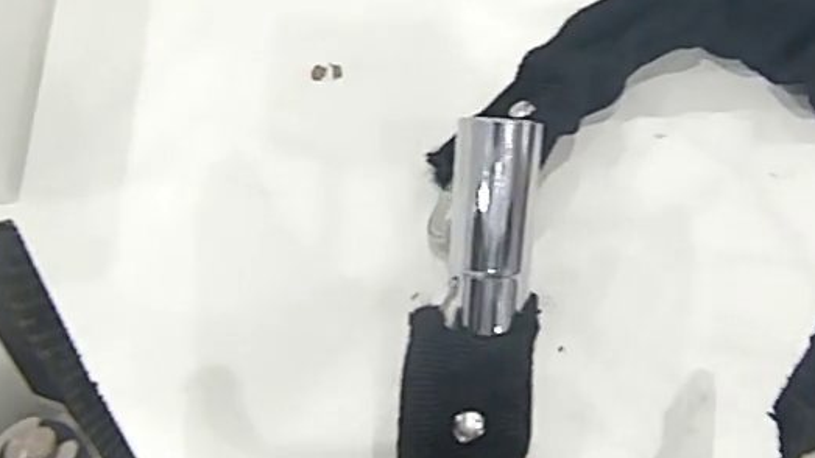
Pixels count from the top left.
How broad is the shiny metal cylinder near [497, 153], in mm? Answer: 17 millimetres.
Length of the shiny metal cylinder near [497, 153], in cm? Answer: 4.7 centimetres.
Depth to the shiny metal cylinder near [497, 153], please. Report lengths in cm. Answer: 16.3 centimetres.
